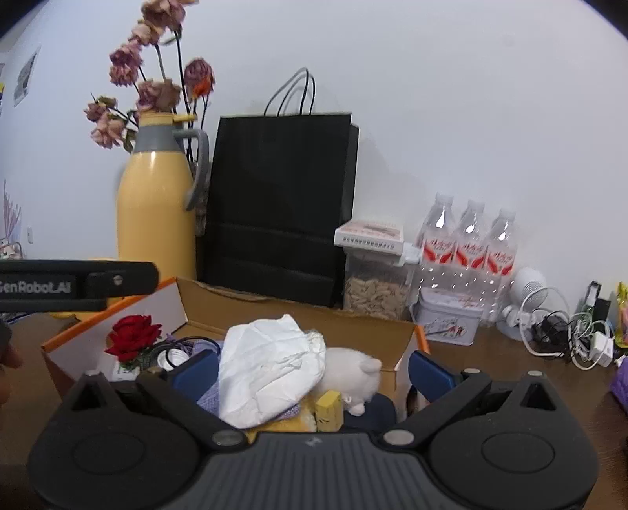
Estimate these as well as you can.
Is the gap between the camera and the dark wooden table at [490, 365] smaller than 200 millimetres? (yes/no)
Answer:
no
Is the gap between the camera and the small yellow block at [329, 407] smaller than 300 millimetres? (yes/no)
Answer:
yes
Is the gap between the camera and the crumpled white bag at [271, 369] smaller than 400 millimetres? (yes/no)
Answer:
yes
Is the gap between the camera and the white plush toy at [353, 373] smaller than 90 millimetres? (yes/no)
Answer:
no
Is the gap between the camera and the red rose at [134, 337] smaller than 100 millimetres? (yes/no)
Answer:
no
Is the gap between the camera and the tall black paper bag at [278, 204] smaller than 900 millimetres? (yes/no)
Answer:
yes
